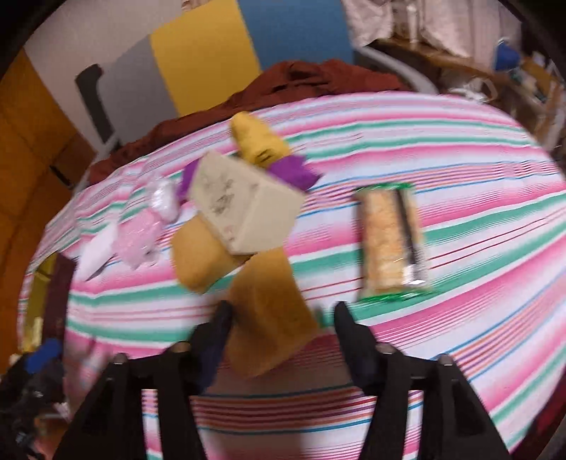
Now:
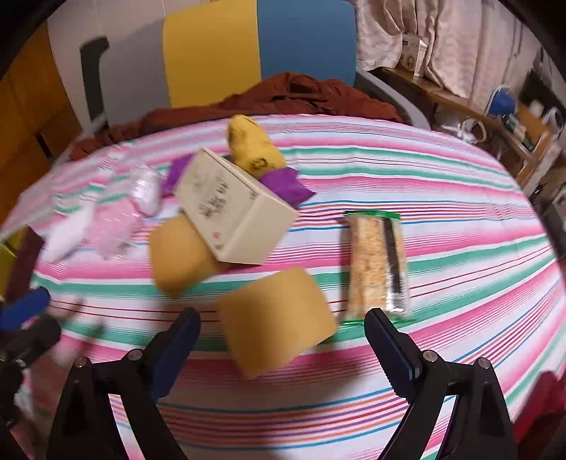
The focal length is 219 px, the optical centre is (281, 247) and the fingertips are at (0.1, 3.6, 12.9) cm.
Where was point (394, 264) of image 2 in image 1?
[409, 235]
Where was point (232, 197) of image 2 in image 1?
[237, 192]
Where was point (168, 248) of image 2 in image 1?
[188, 248]
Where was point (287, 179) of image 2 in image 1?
[293, 166]
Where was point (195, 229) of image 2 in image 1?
[209, 227]
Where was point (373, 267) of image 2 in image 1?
[387, 240]
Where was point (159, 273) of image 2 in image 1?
[182, 273]
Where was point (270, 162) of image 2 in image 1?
[276, 152]
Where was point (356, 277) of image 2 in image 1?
[370, 253]
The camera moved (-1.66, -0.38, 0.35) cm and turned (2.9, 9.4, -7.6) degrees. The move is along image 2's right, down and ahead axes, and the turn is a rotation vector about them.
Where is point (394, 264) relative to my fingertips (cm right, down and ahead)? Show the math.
Same point in image 1: (409, 235)
Lens distortion: too large to triangulate
Depth by eye ≈ 15.4 cm
Right of the camera ≈ 8.8 cm
Down from the camera ≈ 1.3 cm
Offset = (right, down, depth) - fingertips = (8.8, 1.3, 15.4) - (0.1, 3.6, 12.9) = (8.7, -2.3, 2.5) cm
Between the fingers? no
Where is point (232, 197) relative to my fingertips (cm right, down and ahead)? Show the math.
Same point in image 1: (237, 192)
Lens distortion: small
Without the rotation = (237, 192) rotated by (-2.9, -9.4, 7.6) degrees = (206, 194)
Parallax in x = 206 - 232 = -26 px
Pixels from centre = 206 - 281 = -75 px
Depth = (focal length * move right - pixels from centre * move ahead) / parallax = (219 * (-1.66) - (-75) * 0.35) / (-26) = (-363.54 - (-26.25)) / (-26) = -337.29 / (-26) = 13.0 cm
Right of the camera ≈ -3.0 cm
Down from the camera ≈ -3.1 cm
Offset = (right, down, depth) - fingertips = (-3.0, -3.1, 13.0) - (0.1, 3.6, 12.9) = (-3.1, -6.7, 0.1) cm
Between the fingers? no
